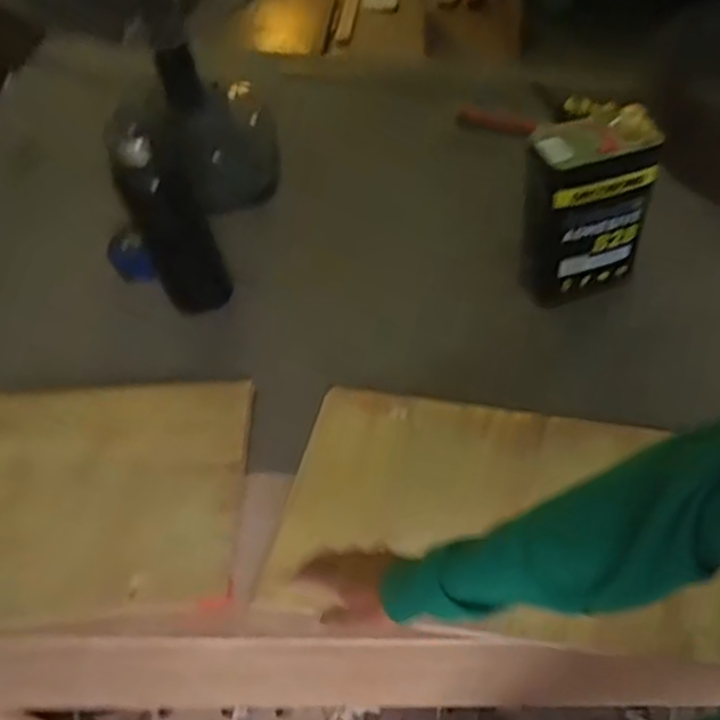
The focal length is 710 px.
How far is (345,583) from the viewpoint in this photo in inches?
25.29

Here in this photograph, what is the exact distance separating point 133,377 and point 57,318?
0.400 ft

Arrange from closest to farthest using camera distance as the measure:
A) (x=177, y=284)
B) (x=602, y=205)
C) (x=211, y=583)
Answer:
1. (x=211, y=583)
2. (x=602, y=205)
3. (x=177, y=284)

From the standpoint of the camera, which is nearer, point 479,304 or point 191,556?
point 191,556

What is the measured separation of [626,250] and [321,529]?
0.587 meters

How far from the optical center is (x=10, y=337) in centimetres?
113.3

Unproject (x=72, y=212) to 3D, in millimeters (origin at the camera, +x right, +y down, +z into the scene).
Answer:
(-384, -200, 1190)

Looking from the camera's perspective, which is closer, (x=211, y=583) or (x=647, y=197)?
(x=211, y=583)

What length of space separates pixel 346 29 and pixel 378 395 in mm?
2078

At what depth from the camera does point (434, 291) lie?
3.280 ft

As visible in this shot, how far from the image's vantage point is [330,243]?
1001 millimetres

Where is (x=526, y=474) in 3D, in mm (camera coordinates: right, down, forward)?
(225, 152, 914)

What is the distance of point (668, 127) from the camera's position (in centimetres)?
135.4

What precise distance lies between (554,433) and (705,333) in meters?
0.319

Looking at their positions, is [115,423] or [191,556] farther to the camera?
[115,423]

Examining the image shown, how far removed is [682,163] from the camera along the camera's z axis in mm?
1352

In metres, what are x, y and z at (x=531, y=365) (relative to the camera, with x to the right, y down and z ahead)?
(0.255, 0.008, 1.019)

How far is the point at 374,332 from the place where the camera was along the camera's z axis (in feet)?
3.461

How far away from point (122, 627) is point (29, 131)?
95.6 centimetres

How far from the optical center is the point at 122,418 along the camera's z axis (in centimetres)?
96.1

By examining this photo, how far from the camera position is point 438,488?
0.934 metres

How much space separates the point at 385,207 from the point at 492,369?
10.52 inches

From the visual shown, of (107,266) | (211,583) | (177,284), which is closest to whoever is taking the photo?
(211,583)
